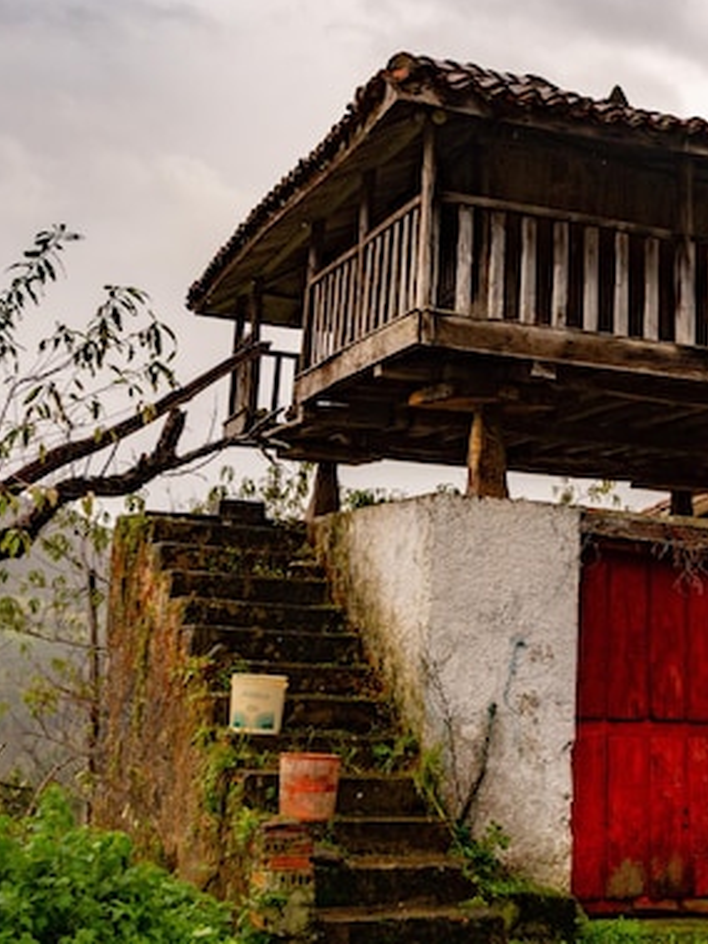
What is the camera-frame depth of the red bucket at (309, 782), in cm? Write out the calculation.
Edge pixels: (309, 752), (309, 822)
Real size parallel to the image plane ≈ 34.8 cm
Size in the image = 822 − 752 = 70 px
Focal length ≈ 1250 px
Distance = focal length × real size ÷ size in the image = 1250 × 34.8 ÷ 70 = 621.4 cm
